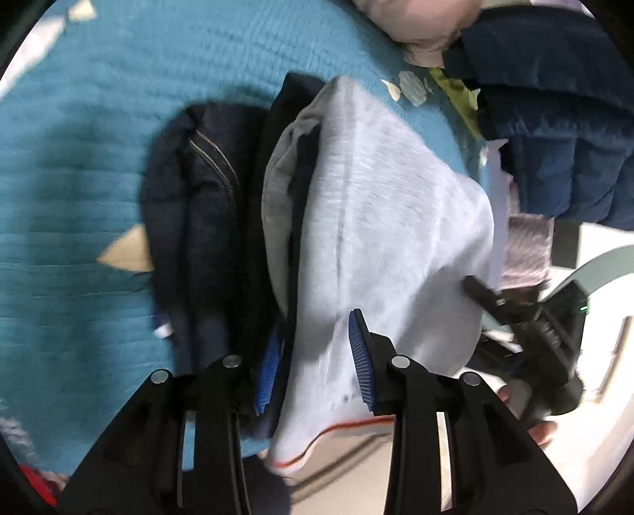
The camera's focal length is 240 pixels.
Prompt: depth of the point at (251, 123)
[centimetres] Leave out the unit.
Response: 13.0

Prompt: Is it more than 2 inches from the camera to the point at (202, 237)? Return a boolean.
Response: true

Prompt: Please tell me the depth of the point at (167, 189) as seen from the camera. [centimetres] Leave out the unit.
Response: 10.7

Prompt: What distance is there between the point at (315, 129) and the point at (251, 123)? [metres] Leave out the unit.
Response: 0.048

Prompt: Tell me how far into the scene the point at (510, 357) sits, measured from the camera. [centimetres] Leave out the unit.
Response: 14.0

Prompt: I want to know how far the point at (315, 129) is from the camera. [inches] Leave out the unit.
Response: 4.3

